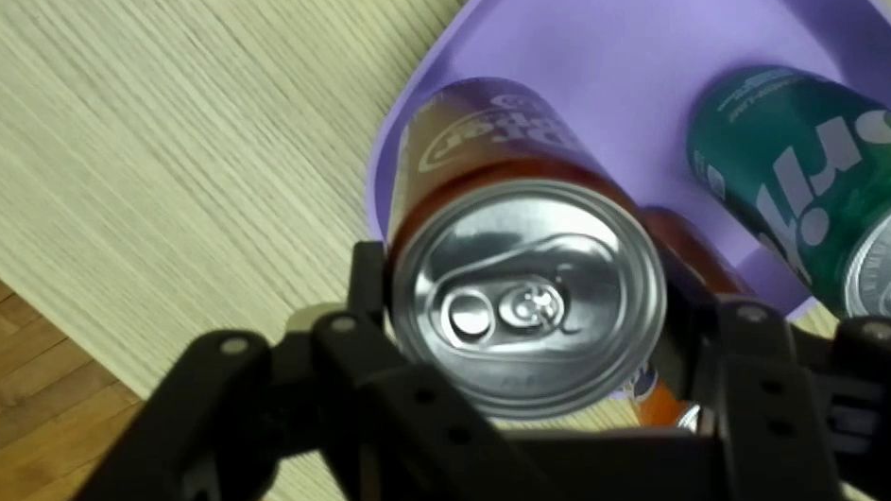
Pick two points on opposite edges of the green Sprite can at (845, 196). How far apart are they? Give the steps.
Actual size: about 6.1 cm
Endpoints: (805, 286), (886, 106)
Size in pixels = sqrt((886 - 805)^2 + (286 - 106)^2) = 197 px
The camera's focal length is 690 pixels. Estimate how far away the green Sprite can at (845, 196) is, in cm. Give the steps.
Depth = focal length * actual size / size in pixels = 690 * 6.1 / 197 = 21.4 cm
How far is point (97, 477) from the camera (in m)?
0.089
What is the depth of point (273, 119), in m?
0.281
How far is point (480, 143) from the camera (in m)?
0.153
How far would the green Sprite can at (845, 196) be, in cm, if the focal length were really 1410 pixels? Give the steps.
Depth = focal length * actual size / size in pixels = 1410 * 6.1 / 197 = 43.7 cm
